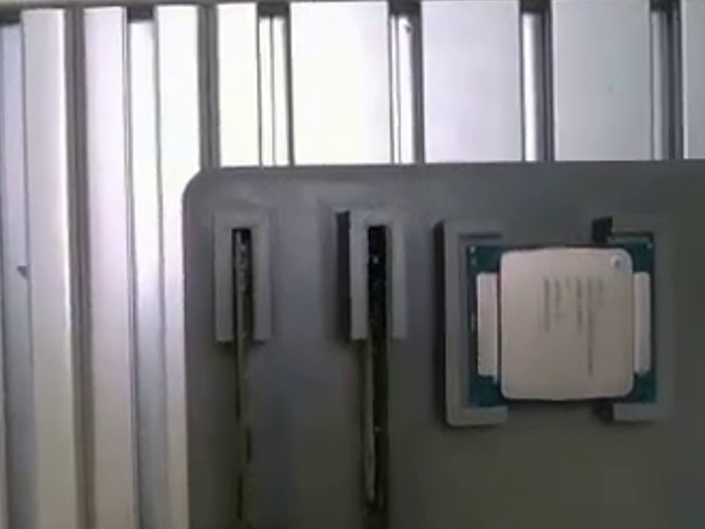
Input: What's the depth to the ram located at (243, 429)?
Output: 24.1 cm.
Input: Report the depth value at the grey holder located at (545, 515).
Output: 25.6 cm.
Input: I need the actual distance from the ram located at (243, 429) to the surface at (106, 397), not the on-screen one.
Output: 4.4 cm.
Input: How far off is the surface at (247, 61) from whoever took this picture?
Output: 25.8 cm.
Input: Does the gap between the lens and the surface at (384, 159) exceed 10 cm? True or false?
Output: True.
Input: How far is the surface at (583, 493) located from the grey holder located at (545, 515)?
Output: 1.3 cm.
Input: If I'm looking through this camera, how far away is the surface at (193, 46)?
Output: 25.6 cm.
Input: From the camera, how far is the surface at (667, 382)?
Output: 25.2 cm.
